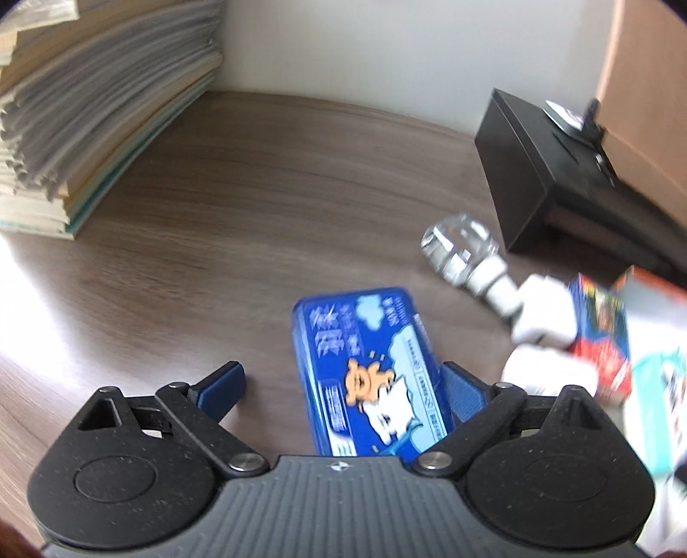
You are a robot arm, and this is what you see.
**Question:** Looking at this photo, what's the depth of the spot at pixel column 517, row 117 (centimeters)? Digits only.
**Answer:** 22.6

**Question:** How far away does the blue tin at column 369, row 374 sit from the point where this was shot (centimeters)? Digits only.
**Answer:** 12.7

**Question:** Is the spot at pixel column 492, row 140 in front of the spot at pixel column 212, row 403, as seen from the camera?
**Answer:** no

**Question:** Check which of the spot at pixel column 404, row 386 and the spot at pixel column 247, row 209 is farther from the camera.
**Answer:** spot at pixel column 247, row 209

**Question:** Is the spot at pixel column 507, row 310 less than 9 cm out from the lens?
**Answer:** no

